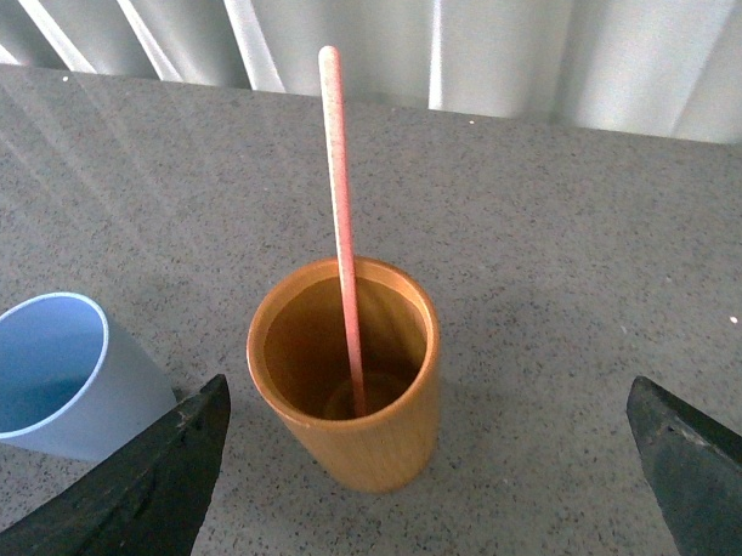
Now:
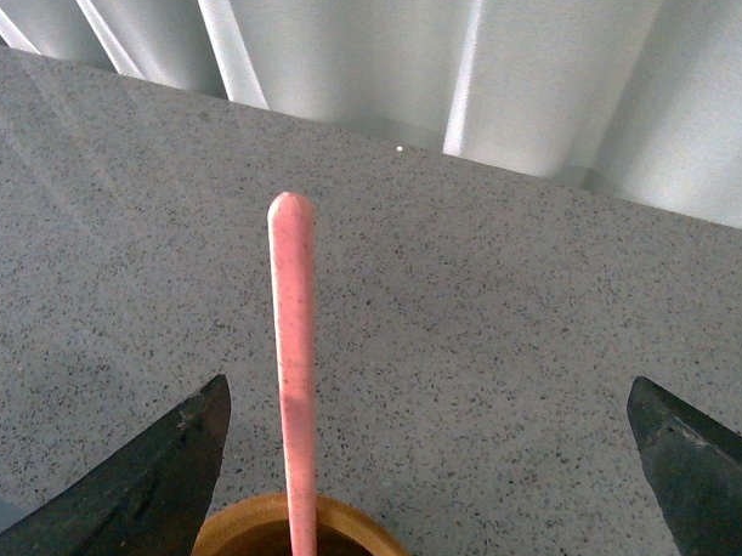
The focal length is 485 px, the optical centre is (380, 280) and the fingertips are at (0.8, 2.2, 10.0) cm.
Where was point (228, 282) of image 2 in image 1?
[270, 216]
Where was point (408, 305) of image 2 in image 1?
[410, 217]
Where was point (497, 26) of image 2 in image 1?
out of view
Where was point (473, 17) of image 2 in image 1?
out of view
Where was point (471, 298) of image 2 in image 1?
[458, 207]
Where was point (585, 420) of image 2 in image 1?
[551, 279]
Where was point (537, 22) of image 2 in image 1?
out of view
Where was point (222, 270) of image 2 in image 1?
[264, 208]
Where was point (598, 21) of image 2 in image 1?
out of view
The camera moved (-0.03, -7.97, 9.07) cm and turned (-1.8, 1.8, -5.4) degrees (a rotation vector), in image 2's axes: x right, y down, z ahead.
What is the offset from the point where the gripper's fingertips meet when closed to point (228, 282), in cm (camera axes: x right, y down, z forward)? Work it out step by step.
Match in image 1: (270, 216)
Lens distortion: small
With the camera's turn undone = (270, 216) rotated by (1.8, -1.8, 5.4) degrees = (261, 189)
Disparity in y = 189 - 282 = -93 px
Pixels from centre = 189 - 280 = -91 px
Depth = (focal length × move down - pixels from centre × move ahead) / disparity = (485 × (-7.97) - (-91) × 9.07) / (-93) = (-3865.45 - (-825.37)) / (-93) = -3040.08 / (-93) = 32.7 cm
Right of the camera = (x - centre x) × depth / focal length = (228 - 380) × 32.7 / 485 = -10.2 cm
Down from the camera = (y - centre y) × depth / focal length = (282 - 280) × 32.7 / 485 = 0.1 cm
Offset = (right, down, depth) - fingertips = (-10.2, 0.1, 32.7) - (0.8, 2.2, 10.0) = (-11.0, -2.1, 22.7) cm
Between the fingers? no
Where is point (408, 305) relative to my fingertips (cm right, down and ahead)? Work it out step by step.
Match in image 1: (410, 217)
Lens distortion: small
With the camera's turn undone = (410, 217) rotated by (1.8, -1.8, 5.4) degrees = (401, 204)
Disparity in y = 204 - 305 = -101 px
Pixels from centre = 204 - 280 = -76 px
Depth = (focal length × move down - pixels from centre × move ahead) / disparity = (485 × (-7.97) - (-76) × 9.07) / (-101) = (-3865.45 - (-689.32)) / (-101) = -3176.13 / (-101) = 31.4 cm
Right of the camera = (x - centre x) × depth / focal length = (408 - 380) × 31.4 / 485 = 1.8 cm
Down from the camera = (y - centre y) × depth / focal length = (305 - 280) × 31.4 / 485 = 1.6 cm
Offset = (right, down, depth) - fingertips = (1.8, 1.6, 31.4) - (0.8, 2.2, 10.0) = (1.0, -0.6, 21.4) cm
Between the fingers? no
